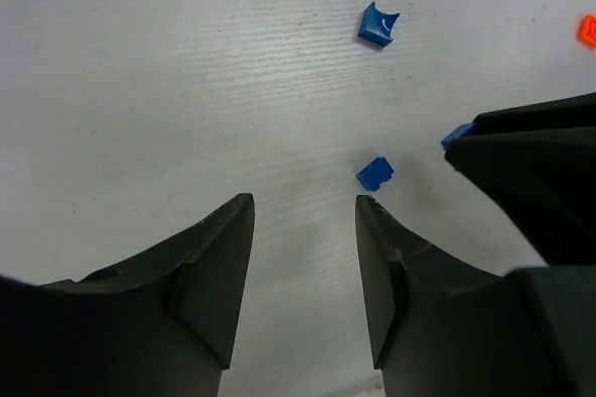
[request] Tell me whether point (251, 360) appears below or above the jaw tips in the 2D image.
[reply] Below.
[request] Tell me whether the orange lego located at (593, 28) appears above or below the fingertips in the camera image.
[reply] Above.
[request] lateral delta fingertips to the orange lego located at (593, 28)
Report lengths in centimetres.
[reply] 17.5 centimeters right.
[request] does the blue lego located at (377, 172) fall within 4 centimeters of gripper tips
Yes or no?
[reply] No.
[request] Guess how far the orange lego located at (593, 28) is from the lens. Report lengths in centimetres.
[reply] 24.7 centimeters.
